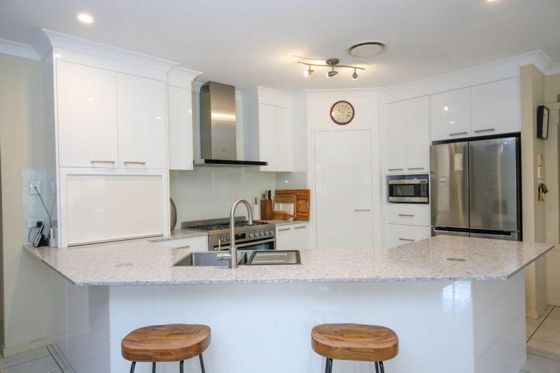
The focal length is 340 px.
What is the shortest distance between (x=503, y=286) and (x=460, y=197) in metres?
1.67

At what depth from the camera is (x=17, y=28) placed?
7.98ft

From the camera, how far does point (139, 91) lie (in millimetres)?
2998

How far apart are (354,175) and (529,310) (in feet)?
7.27

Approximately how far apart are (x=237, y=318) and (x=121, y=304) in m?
0.61

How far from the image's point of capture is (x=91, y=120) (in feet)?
8.91

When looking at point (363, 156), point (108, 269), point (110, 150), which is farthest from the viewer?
point (363, 156)

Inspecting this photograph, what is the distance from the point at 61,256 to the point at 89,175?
724mm

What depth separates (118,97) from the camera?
9.42 feet

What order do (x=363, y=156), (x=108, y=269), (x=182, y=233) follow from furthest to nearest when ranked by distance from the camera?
(x=363, y=156)
(x=182, y=233)
(x=108, y=269)

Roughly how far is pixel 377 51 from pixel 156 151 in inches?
85.6

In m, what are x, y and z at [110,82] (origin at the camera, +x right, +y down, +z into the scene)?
(-1.43, -0.87, 2.83)

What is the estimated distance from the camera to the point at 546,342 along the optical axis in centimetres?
281

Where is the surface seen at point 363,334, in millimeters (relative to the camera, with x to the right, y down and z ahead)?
(369, 654, 1487)

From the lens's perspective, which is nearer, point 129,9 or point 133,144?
point 129,9

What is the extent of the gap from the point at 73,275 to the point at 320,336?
4.26 feet

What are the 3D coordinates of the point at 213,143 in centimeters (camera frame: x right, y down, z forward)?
(-74, -48, 372)

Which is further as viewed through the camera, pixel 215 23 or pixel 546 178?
pixel 546 178

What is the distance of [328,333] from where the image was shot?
1511 mm

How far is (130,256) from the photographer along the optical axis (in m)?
2.21

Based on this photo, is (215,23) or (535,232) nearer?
(215,23)

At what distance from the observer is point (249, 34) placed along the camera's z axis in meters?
2.62

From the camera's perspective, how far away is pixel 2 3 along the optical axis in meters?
2.07
